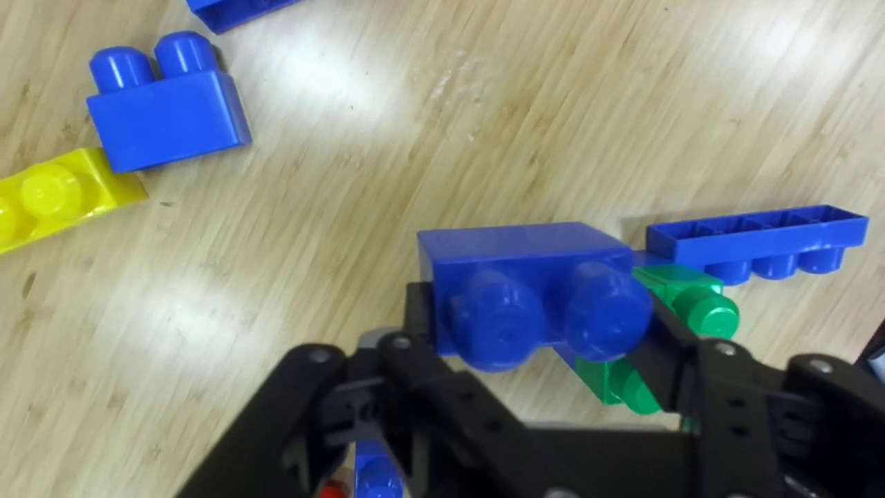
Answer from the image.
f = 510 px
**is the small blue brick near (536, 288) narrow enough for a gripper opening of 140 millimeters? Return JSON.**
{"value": true}

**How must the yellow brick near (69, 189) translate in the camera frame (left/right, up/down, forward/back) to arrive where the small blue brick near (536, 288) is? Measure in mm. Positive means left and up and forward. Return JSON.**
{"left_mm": -194, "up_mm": -39, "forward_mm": -78}

